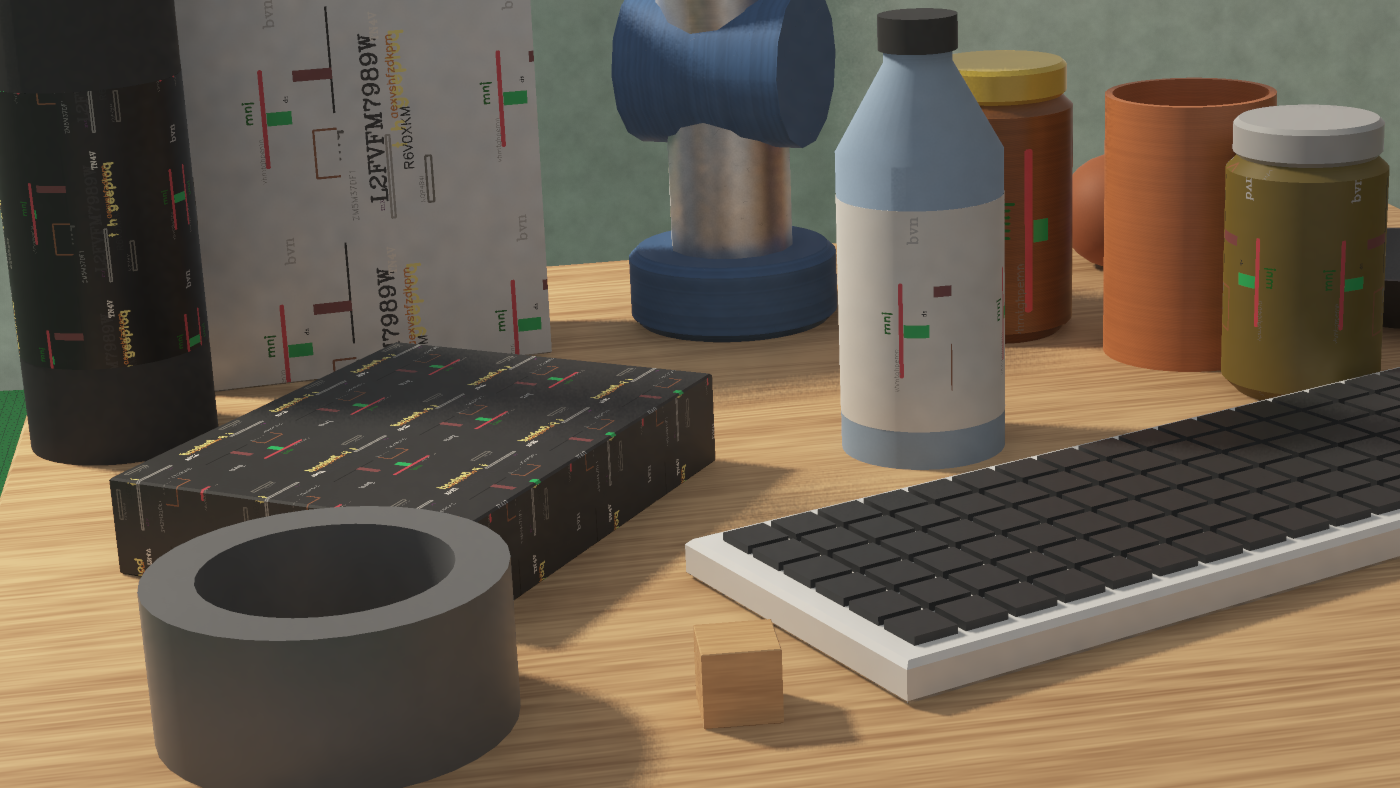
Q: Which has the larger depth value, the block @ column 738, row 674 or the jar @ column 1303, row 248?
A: The jar.
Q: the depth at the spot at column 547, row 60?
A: Approx. 166.4 inches.
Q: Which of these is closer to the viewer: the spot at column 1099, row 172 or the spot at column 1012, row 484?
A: The spot at column 1012, row 484.
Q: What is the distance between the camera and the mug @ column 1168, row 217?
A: Approx. 39.6 inches.
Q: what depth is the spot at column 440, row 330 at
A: Approx. 42.3 inches.
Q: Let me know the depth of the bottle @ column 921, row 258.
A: Approx. 35.0 inches.
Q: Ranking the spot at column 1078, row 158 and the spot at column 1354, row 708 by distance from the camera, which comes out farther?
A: The spot at column 1078, row 158.
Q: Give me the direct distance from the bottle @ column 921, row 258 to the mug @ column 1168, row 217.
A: Approx. 6.5 inches.
